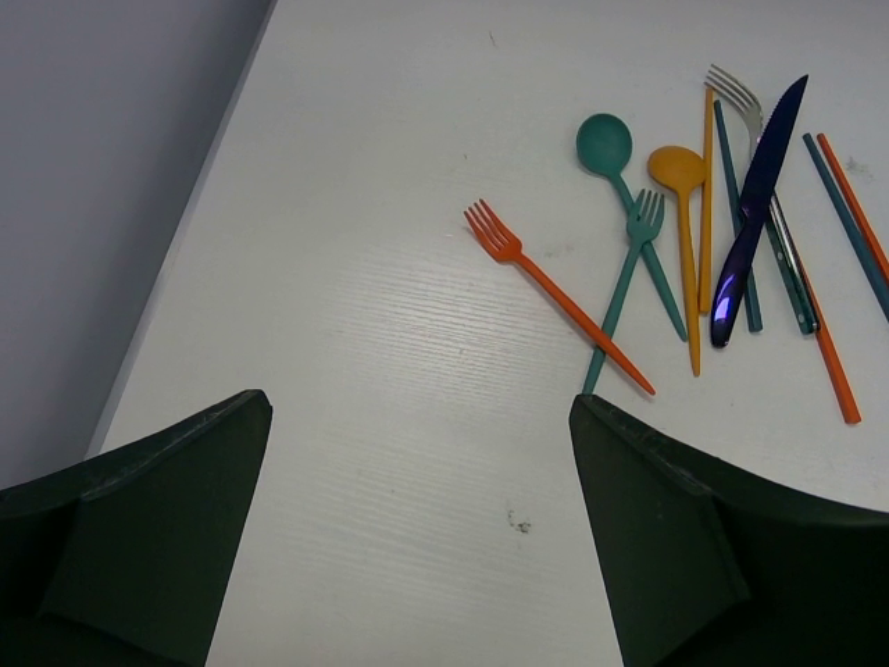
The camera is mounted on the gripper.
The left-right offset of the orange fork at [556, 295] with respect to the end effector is 8 centimeters to the right.
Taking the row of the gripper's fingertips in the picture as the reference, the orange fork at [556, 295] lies above it.
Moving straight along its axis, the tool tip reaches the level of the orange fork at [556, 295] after 18 centimeters.
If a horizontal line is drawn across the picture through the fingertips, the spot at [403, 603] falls below it.
